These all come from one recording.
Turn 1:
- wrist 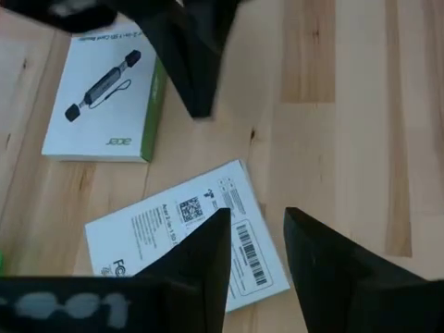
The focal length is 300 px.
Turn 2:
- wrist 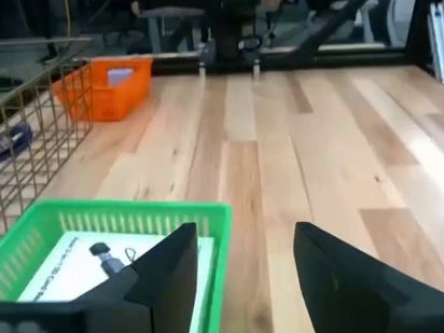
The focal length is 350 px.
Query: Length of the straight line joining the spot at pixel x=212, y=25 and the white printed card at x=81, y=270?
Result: 56.4 cm
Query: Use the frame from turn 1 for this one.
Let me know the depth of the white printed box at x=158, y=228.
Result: 19.7 cm
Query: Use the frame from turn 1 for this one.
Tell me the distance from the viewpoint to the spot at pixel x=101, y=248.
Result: 20.0 cm
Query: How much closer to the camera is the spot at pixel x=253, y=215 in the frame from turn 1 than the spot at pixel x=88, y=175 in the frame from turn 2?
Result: 21.3 cm
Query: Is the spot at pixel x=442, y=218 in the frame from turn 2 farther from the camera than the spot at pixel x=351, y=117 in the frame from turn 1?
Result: yes
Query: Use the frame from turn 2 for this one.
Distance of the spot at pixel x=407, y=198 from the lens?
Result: 33.5 cm
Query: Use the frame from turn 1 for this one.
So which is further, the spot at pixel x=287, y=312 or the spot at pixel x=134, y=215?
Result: the spot at pixel x=134, y=215
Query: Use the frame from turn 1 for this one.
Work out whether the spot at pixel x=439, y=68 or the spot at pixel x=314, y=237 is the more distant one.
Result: the spot at pixel x=439, y=68
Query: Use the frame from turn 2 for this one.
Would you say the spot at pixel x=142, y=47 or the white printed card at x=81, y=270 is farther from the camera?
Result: the spot at pixel x=142, y=47
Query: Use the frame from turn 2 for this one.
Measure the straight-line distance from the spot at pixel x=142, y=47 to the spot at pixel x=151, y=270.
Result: 283.4 cm
